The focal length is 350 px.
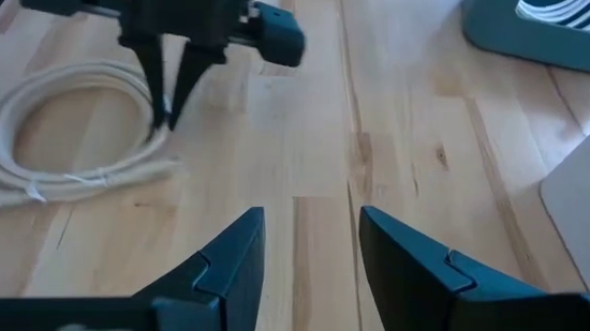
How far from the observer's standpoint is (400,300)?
8.5 centimetres

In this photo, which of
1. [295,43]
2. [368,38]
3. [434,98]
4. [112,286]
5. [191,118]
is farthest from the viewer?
[368,38]

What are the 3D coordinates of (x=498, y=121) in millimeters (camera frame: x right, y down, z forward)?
(190, -41, 329)

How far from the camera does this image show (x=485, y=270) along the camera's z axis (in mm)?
70

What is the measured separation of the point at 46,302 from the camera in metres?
0.04

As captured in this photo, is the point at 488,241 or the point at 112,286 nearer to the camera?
the point at 112,286

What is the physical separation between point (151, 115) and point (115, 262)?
116 mm

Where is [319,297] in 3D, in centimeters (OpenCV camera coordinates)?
(1.6, 8.9, 23.6)

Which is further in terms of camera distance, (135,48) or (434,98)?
(434,98)

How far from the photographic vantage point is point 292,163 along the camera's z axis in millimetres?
290

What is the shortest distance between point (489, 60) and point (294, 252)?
11.64 inches

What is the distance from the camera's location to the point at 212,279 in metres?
0.06

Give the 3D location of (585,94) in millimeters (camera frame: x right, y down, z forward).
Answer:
(291, -71, 354)

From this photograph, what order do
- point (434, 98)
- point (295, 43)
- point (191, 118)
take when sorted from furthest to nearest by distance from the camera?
point (434, 98)
point (191, 118)
point (295, 43)

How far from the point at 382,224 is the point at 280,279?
0.532 feet

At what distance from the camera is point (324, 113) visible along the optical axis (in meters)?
0.32

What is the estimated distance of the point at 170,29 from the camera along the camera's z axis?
215mm

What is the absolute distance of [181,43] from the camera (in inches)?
14.07

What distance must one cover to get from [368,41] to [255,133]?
17.0 centimetres

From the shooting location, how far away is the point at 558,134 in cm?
32.5

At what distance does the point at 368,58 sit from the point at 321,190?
16.4 cm

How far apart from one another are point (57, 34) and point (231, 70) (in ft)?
0.62

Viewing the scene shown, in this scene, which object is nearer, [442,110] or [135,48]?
[135,48]
